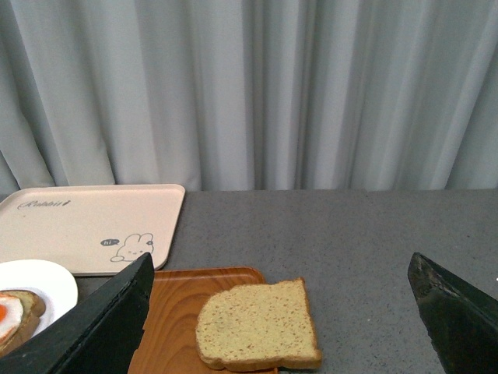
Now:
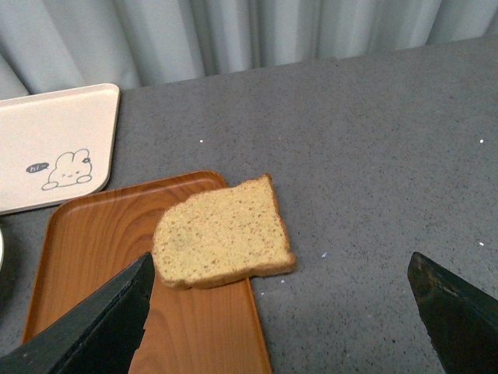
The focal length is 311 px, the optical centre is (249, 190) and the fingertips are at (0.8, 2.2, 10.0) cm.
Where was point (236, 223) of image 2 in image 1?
[272, 315]
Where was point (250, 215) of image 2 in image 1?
[284, 310]
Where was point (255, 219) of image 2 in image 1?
[288, 314]
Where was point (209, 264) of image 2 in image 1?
[245, 348]
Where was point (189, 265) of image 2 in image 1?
[227, 346]
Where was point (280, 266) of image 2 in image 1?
[307, 361]
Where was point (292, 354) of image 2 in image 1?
out of view
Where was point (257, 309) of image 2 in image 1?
out of view
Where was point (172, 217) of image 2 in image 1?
[216, 302]
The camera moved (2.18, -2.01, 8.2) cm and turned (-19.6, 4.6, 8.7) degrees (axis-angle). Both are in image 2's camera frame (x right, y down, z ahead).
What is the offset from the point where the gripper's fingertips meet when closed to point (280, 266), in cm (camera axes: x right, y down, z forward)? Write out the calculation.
In image 1: (307, 361)
Lens distortion: small
With the camera's turn undone = (307, 361) rotated by (19.6, -4.6, -8.7) degrees = (291, 232)
Parallax in y = 232 − 266 = -34 px
Pixels from centre = 232 − 190 = 42 px
Depth = (focal length × move down − pixels from centre × move ahead) / parallax = (311 × (-2.01) − 42 × 8.2) / (-34) = (-625.11 − 344.4) / (-34) = -969.51 / (-34) = 28.5 cm
Right of the camera = (x − centre x) × depth / focal length = (280 − 249) × 28.5 / 311 = 2.8 cm
Down from the camera = (y − centre y) × depth / focal length = (266 − 190) × 28.5 / 311 = 7.0 cm
From the fingertips = (right, down, depth) − fingertips = (2.8, 7.0, 28.5) − (0.8, 2.2, 10.0) = (2.0, 4.8, 18.5) cm
Is that point where the fingertips would close? no
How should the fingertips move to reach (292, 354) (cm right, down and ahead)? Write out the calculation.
In image 1: out of view, so can't triangulate
Estimated depth ≈ 27.2 cm
Right of the camera = (x − centre x) × depth / focal length = (292 − 249) × 27.2 / 311 = 3.8 cm
Down from the camera = (y − centre y) × depth / focal length = (354 − 190) × 27.2 / 311 = 14.3 cm
From the fingertips = (right, down, depth) − fingertips = (3.8, 14.3, 27.2) − (0.8, 2.2, 10.0) = (3.0, 12.1, 17.2) cm
Is that point where the fingertips would close? no
